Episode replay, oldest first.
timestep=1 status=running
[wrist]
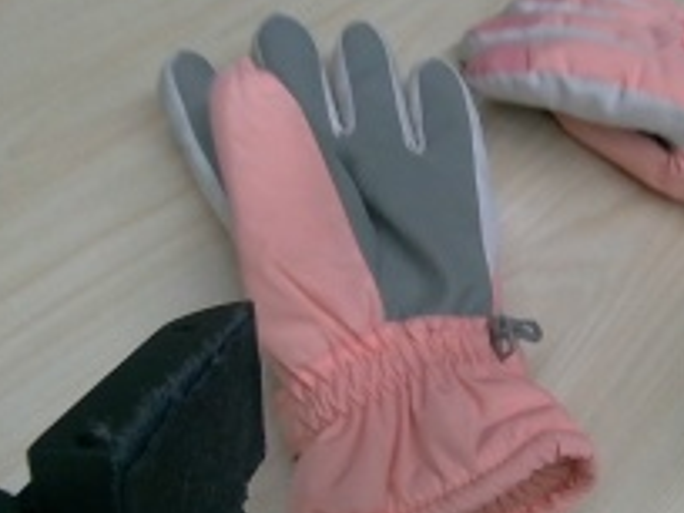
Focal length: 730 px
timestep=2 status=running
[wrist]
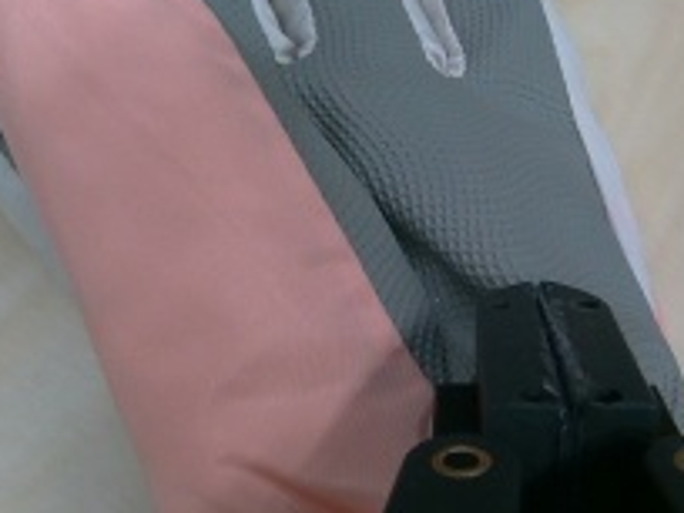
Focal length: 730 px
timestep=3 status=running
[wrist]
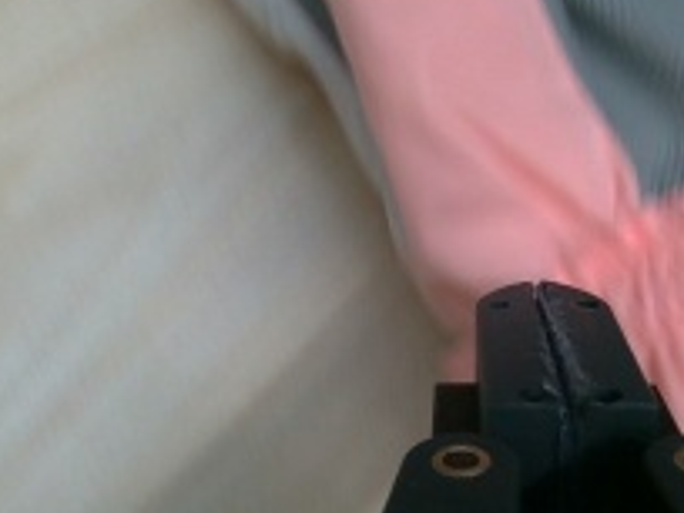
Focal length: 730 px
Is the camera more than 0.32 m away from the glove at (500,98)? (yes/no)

No.

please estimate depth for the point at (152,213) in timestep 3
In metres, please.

0.157

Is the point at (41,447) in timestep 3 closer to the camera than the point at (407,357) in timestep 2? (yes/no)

No.

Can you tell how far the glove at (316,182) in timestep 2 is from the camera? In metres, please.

0.121

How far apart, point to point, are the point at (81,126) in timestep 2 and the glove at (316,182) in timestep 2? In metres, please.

0.036

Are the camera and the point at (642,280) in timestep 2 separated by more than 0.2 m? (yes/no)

No.

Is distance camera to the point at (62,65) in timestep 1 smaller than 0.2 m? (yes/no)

No.

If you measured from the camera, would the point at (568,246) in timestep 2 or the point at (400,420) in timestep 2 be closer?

point at (400,420) in timestep 2

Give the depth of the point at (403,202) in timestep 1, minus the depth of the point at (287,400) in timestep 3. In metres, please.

0.110

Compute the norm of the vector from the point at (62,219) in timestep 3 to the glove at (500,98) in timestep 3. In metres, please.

0.090

